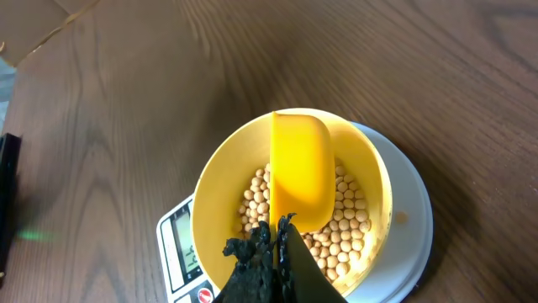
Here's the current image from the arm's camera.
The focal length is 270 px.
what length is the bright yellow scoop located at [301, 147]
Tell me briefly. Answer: The estimated length of the bright yellow scoop located at [301, 147] is 5.8 cm.
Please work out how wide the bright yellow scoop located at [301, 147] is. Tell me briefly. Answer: The estimated width of the bright yellow scoop located at [301, 147] is 3.1 cm.
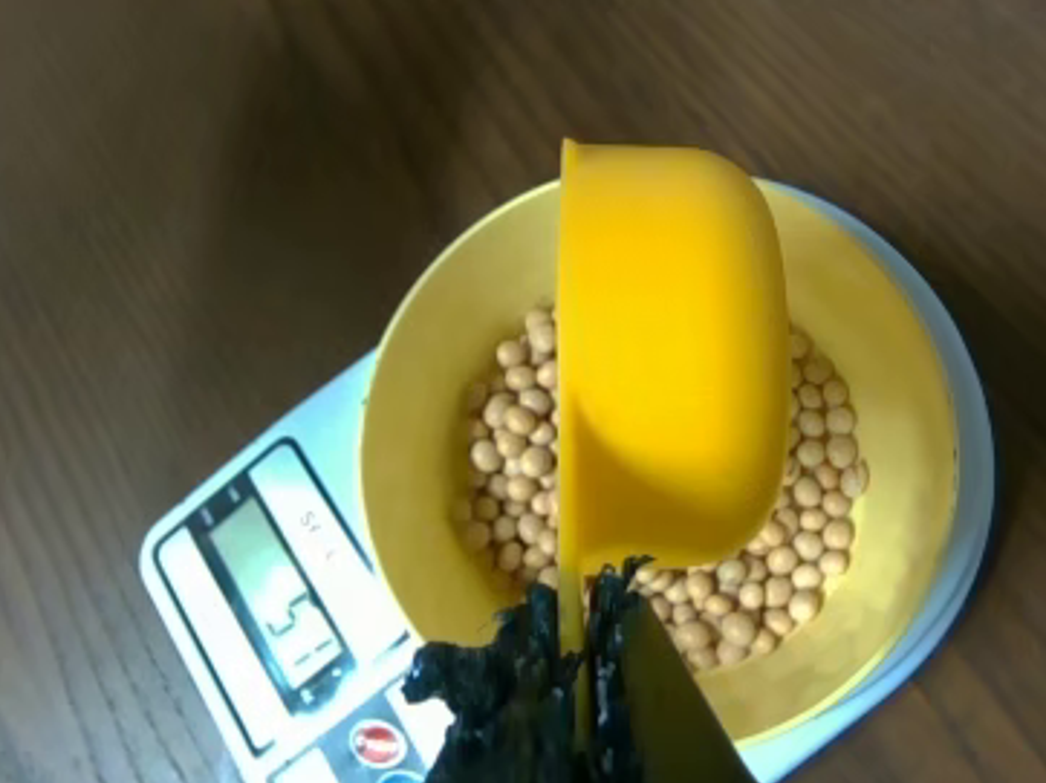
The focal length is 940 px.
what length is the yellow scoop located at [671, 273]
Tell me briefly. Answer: The estimated length of the yellow scoop located at [671, 273] is 5.6 cm.
